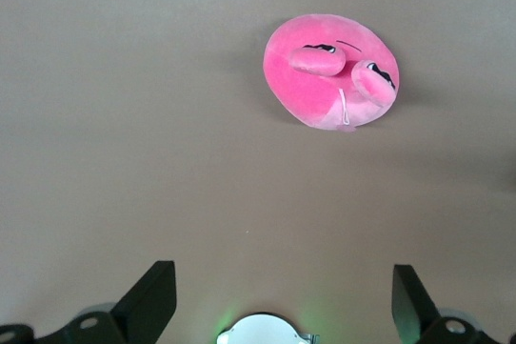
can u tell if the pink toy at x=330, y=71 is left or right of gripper Right
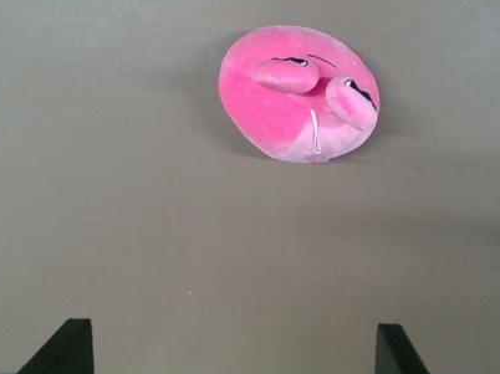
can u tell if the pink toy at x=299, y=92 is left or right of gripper Right
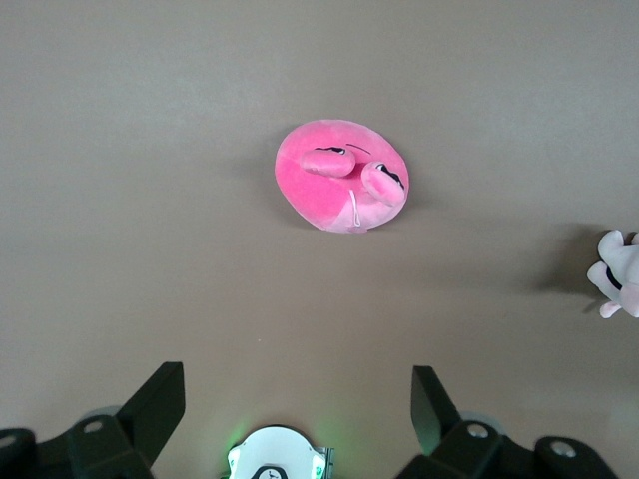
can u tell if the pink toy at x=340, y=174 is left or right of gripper Right
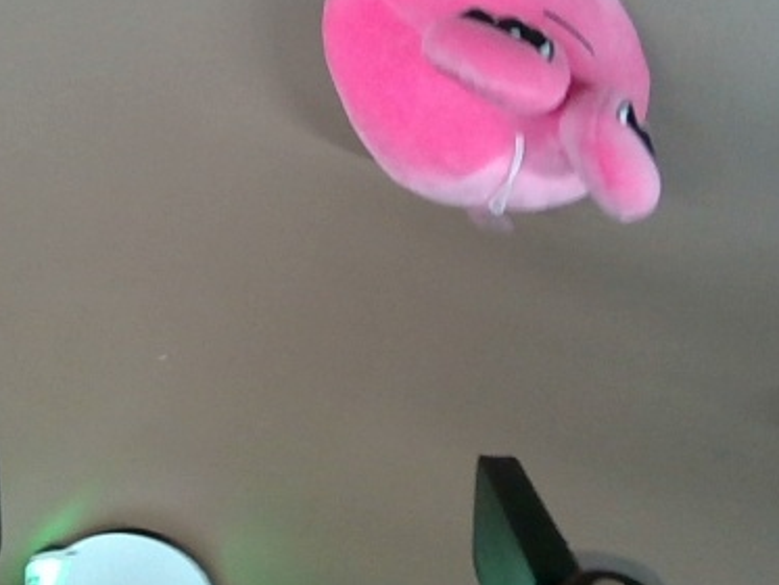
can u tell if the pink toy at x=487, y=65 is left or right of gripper Right
